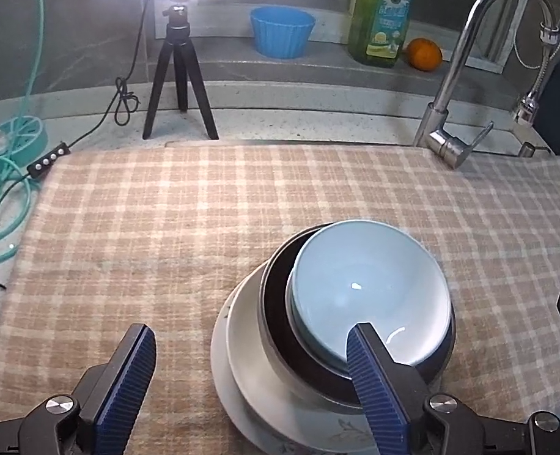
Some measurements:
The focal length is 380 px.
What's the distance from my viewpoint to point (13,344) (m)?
~0.277m
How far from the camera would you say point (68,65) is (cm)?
~51.0cm
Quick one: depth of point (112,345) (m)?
~0.301m
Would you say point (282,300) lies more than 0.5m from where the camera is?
no
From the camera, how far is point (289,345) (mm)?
~212mm
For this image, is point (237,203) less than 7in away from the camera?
no
